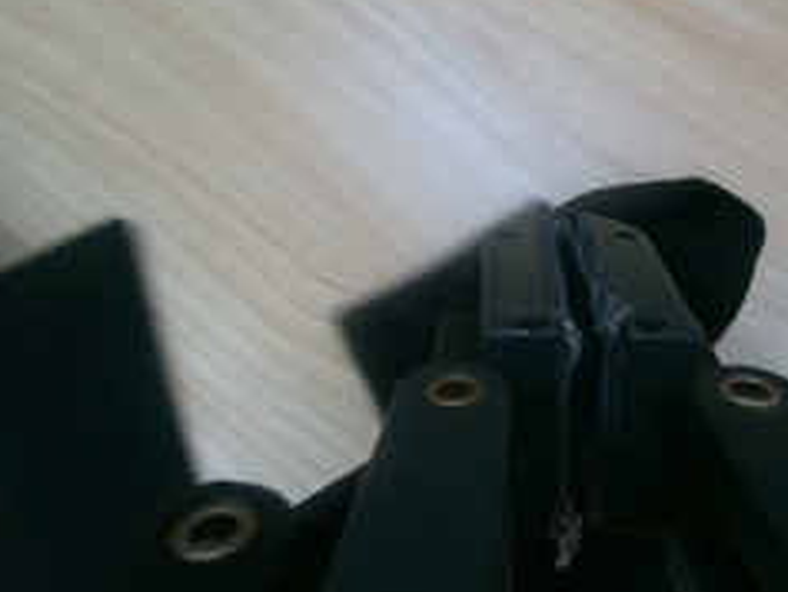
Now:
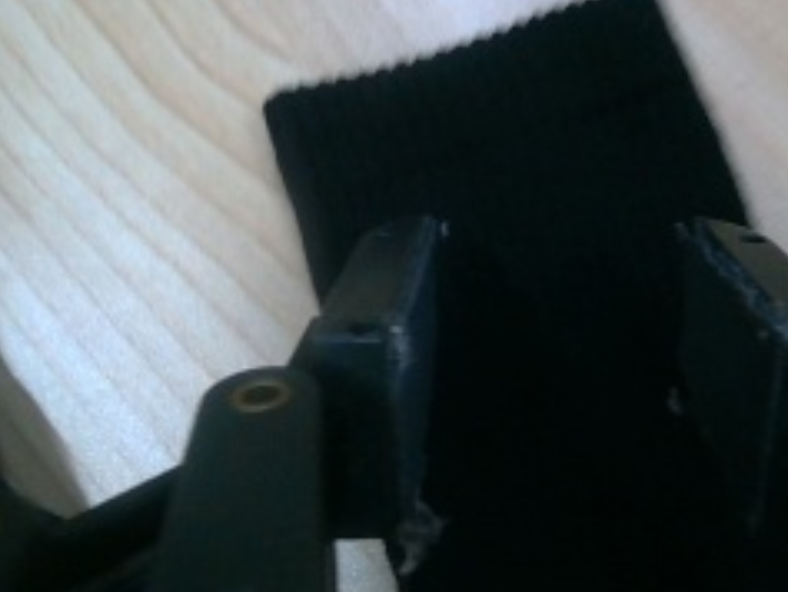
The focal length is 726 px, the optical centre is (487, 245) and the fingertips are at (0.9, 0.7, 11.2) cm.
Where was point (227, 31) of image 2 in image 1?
[311, 282]
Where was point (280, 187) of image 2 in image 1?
[358, 369]
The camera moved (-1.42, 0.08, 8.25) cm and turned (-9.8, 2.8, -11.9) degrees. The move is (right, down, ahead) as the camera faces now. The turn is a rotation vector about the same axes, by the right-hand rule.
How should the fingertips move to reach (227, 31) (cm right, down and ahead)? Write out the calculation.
In image 1: (311, 282)
Lens distortion: small
Corrected for the turn = (311, 282) rotated by (9.8, -2.8, 11.9) degrees = (280, 116)
Parallax in y = 116 - 31 = 85 px
Pixels from centre = 116 - 245 = -129 px
Depth = (focal length * move down - pixels from centre * move ahead) / parallax = (726 * 0.08 - (-129) * 8.25) / 85 = (58.08 - (-1064.25)) / 85 = 1122.33 / 85 = 13.2 cm
Right of the camera = (x - centre x) * depth / focal length = (227 - 487) * 13.2 / 726 = -4.7 cm
Down from the camera = (y - centre y) * depth / focal length = (31 - 245) * 13.2 / 726 = -3.9 cm
From the fingertips = (right, down, depth) - fingertips = (-4.7, -3.9, 13.2) - (0.9, 0.7, 11.2) = (-5.6, -4.6, 2.0) cm
Would closing now pinch that exact spot? no
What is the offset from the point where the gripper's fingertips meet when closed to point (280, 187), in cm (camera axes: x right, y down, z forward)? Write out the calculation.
In image 1: (358, 369)
Lens distortion: small
Corrected for the turn = (358, 369) rotated by (9.8, -2.8, 11.9) degrees = (313, 212)
Parallax in x = 313 - 280 = 33 px
Pixels from centre = 313 - 487 = -174 px
Depth = (focal length * move right - pixels from centre * move ahead) / parallax = (726 * (-1.42) - (-174) * 8.25) / 33 = (-1030.92 - (-1435.5)) / 33 = 404.58 / 33 = 12.3 cm
Right of the camera = (x - centre x) * depth / focal length = (280 - 487) * 12.3 / 726 = -3.5 cm
Down from the camera = (y - centre y) * depth / focal length = (187 - 245) * 12.3 / 726 = -1.0 cm
From the fingertips = (right, down, depth) - fingertips = (-3.5, -1.0, 12.3) - (0.9, 0.7, 11.2) = (-4.4, -1.7, 1.1) cm
Would closing now pinch that exact spot? no
